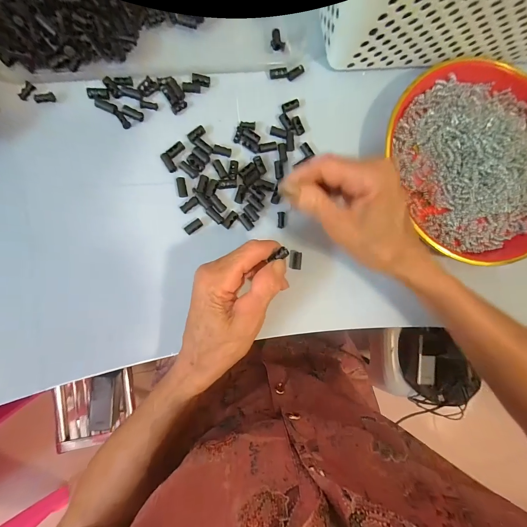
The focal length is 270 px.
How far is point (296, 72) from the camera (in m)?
0.284
